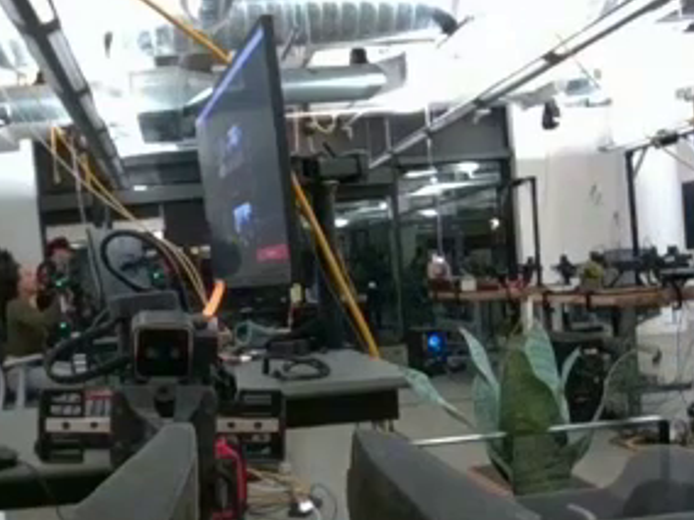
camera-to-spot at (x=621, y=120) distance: 5.53 meters.
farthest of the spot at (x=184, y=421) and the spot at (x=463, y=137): The spot at (x=463, y=137).
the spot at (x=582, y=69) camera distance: 5.30 meters.
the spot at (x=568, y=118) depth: 5.54 meters.
